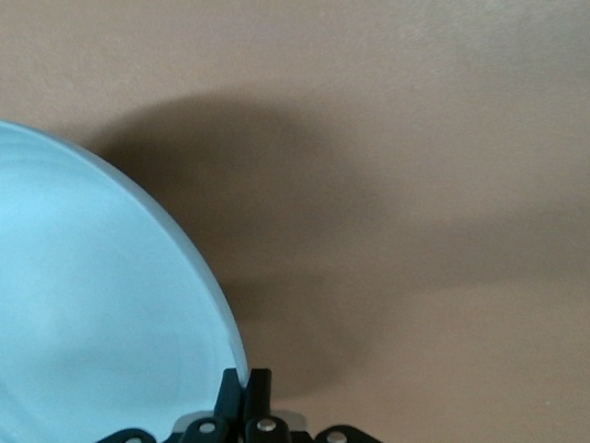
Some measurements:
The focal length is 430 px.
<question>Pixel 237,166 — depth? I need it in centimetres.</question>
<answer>About 23.0 cm.</answer>
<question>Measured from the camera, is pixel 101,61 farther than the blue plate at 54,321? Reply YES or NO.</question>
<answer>YES.</answer>
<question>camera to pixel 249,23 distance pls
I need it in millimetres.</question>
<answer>About 207 mm.</answer>
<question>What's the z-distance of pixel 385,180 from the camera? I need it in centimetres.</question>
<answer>About 22.6 cm.</answer>
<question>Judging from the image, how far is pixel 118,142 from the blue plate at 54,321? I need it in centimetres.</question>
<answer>About 10.2 cm.</answer>
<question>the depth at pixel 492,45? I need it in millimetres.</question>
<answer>About 202 mm.</answer>
